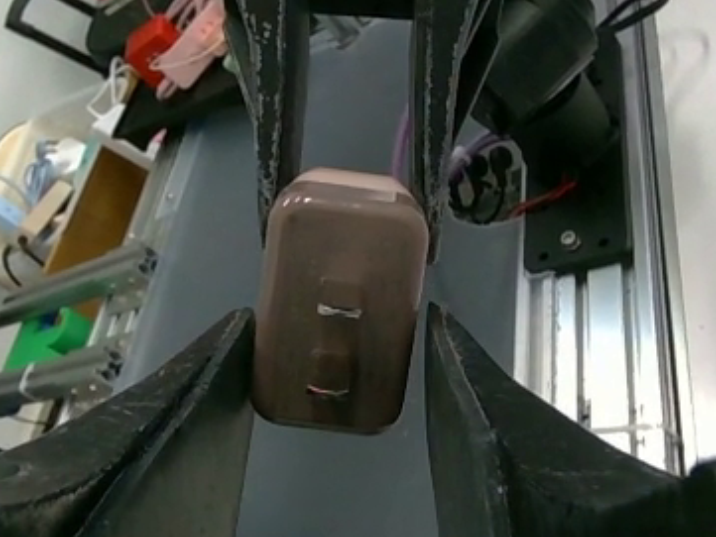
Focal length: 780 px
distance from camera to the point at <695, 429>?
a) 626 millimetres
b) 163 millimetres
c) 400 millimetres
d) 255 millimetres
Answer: c
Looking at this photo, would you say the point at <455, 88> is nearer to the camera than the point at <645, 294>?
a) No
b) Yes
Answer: b
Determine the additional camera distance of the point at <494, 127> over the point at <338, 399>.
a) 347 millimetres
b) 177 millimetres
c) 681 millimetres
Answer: a
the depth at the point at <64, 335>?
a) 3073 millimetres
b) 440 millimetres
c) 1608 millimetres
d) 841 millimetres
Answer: d
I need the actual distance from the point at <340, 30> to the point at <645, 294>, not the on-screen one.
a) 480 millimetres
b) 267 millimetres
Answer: a
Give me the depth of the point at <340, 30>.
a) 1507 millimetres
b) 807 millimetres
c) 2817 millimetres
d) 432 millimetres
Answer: b
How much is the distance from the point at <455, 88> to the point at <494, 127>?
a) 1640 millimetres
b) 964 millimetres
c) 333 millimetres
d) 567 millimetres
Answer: c
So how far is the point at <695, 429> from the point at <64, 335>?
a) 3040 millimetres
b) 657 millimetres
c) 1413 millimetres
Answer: b
